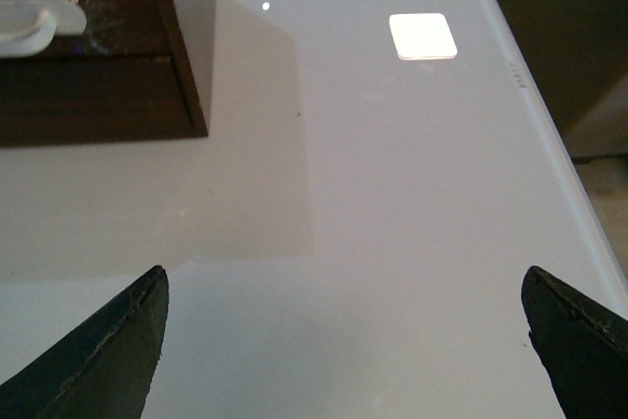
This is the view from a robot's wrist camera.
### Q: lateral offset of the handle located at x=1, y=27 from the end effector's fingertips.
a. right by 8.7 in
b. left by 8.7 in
b

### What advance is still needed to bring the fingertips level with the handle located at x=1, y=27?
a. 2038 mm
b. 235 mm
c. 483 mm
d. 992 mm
b

